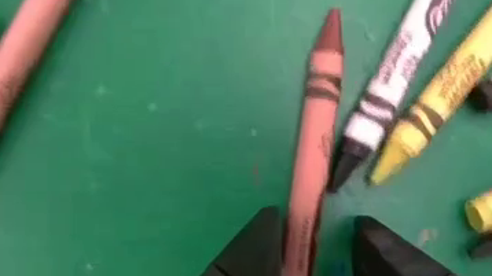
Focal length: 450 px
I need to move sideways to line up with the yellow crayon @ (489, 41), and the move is 0.042 meters to the right.
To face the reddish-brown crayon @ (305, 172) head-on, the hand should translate 0.003 meters to the left and 0.016 meters up.
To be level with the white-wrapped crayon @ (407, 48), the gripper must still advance 0.016 meters.
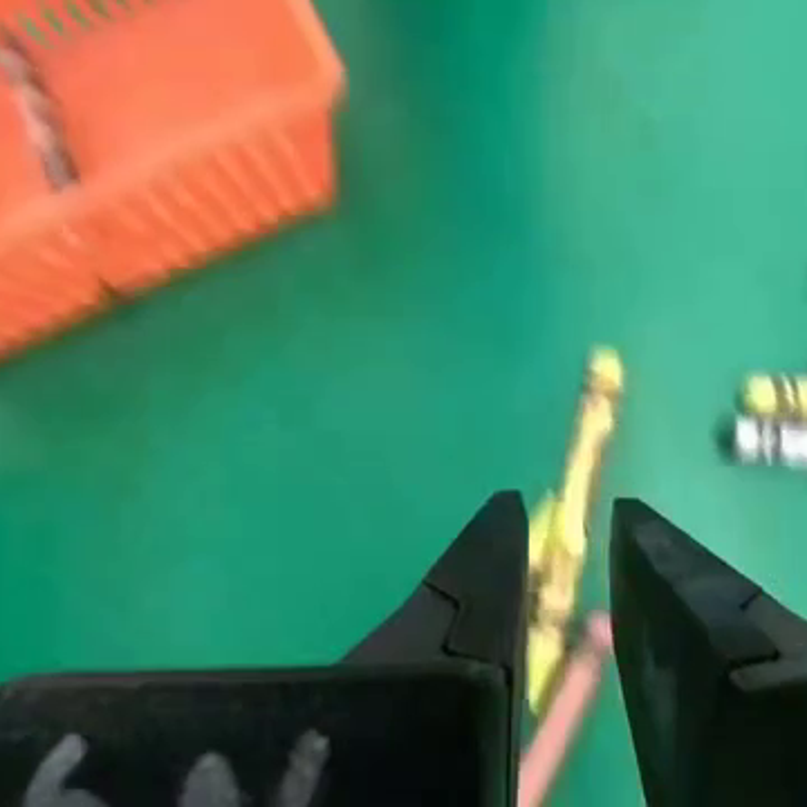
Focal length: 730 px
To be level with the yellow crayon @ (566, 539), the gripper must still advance 0.068 meters.
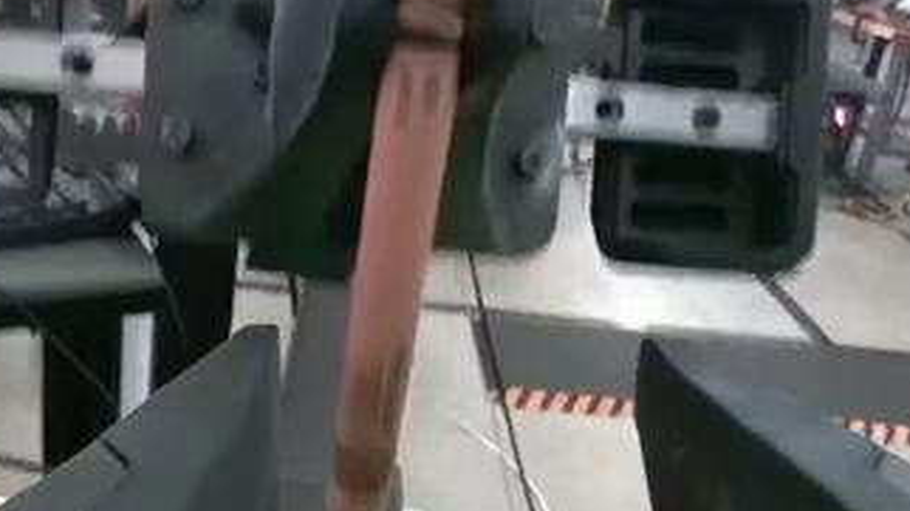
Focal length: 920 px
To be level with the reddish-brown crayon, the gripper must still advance 0.013 meters.
